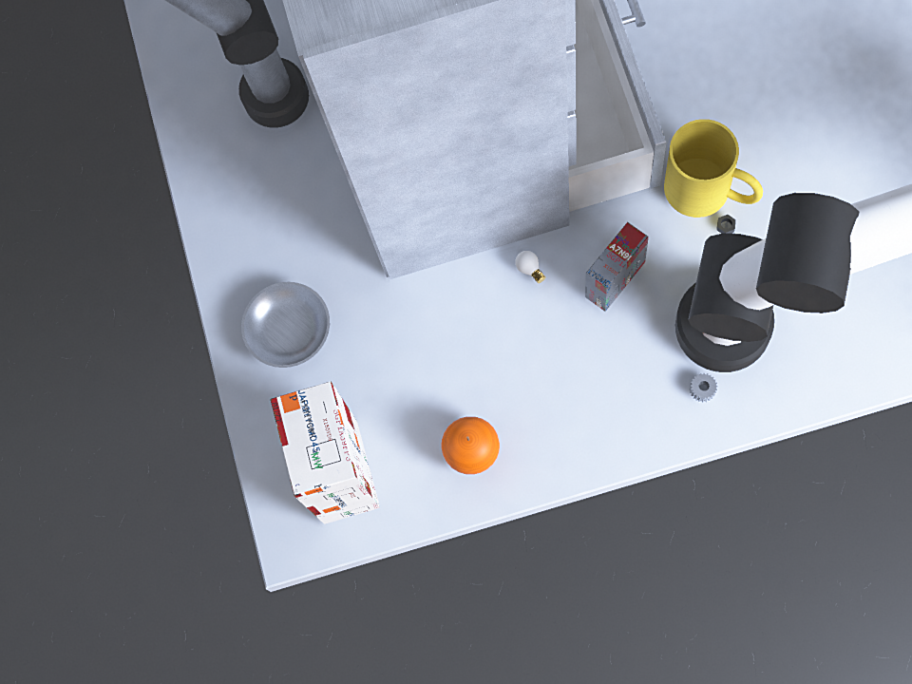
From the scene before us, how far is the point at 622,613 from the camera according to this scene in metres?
2.256

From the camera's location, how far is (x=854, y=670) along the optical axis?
2.202 m

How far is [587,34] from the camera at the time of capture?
1.643m

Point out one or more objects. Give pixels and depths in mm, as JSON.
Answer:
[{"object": "nut", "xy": [728, 219], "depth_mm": 1570}, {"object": "mug", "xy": [705, 161], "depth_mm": 1594}]

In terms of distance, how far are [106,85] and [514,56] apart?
159.4cm

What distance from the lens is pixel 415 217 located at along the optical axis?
144.2cm

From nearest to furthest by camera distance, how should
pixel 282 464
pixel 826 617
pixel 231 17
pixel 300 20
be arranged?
pixel 300 20 < pixel 231 17 < pixel 282 464 < pixel 826 617

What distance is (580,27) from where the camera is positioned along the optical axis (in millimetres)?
1647

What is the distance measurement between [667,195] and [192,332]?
3.684ft

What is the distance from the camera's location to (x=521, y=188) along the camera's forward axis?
1450 millimetres

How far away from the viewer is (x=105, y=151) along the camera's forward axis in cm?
256.3

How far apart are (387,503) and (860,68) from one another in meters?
0.727

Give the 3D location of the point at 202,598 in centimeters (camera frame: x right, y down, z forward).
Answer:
(-41.4, 42.0, 231.8)

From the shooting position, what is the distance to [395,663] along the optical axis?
2.263 metres

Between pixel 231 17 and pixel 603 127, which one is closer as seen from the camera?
pixel 231 17

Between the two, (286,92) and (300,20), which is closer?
(300,20)

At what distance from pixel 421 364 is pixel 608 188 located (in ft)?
0.923

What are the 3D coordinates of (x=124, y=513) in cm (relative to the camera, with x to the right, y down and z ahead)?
(-55.3, 28.6, 237.0)
